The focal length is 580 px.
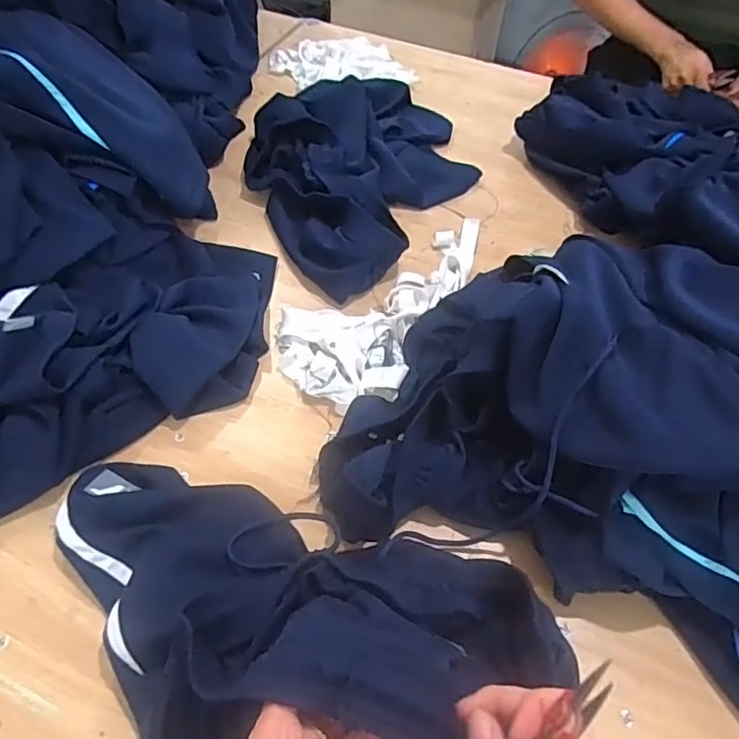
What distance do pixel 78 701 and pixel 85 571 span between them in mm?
93

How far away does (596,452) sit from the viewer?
45.3 cm

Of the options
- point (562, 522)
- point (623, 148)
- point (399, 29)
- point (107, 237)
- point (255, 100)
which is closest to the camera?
point (562, 522)

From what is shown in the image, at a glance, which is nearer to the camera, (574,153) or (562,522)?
(562,522)

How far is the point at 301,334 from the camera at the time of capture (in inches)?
25.12

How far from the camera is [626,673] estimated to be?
0.461m

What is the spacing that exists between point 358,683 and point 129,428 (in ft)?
1.191

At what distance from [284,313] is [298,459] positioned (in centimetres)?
18.0

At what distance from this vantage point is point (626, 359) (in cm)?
46.3

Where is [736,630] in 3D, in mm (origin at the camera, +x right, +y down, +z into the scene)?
(290, 206, 458)

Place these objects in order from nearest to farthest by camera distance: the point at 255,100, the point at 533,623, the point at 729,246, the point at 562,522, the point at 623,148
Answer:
the point at 533,623 < the point at 562,522 < the point at 729,246 < the point at 623,148 < the point at 255,100

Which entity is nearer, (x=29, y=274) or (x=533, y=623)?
(x=533, y=623)

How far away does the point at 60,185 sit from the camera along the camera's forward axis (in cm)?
59.6

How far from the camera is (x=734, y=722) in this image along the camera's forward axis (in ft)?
1.454

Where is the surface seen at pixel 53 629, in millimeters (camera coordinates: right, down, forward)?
(-251, 206, 461)

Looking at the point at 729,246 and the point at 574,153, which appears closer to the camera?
the point at 729,246

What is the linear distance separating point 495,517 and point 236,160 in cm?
62.9

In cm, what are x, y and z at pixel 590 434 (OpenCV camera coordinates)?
(17.4, 5.1, 45.6)

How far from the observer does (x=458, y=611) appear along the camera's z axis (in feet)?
1.434

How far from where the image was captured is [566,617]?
493mm

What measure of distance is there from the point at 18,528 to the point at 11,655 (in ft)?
0.345

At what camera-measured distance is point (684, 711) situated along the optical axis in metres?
0.448

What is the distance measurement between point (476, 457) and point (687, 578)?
0.189 m
